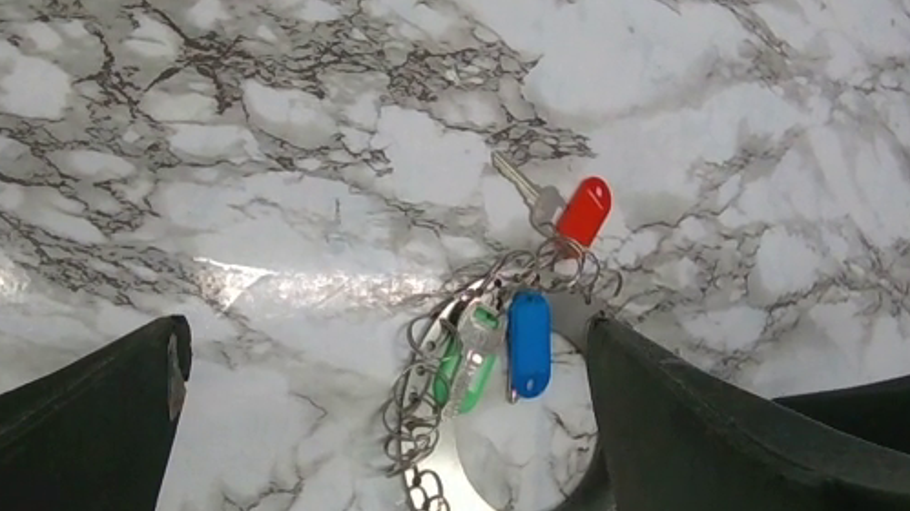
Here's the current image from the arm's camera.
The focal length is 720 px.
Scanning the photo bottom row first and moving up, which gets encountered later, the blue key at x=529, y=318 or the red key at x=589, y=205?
The red key.
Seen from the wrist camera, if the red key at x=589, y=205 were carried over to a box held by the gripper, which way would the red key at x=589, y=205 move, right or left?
Left.
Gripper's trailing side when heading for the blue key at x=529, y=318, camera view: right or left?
Left.
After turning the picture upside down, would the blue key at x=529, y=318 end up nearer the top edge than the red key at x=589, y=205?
Yes.
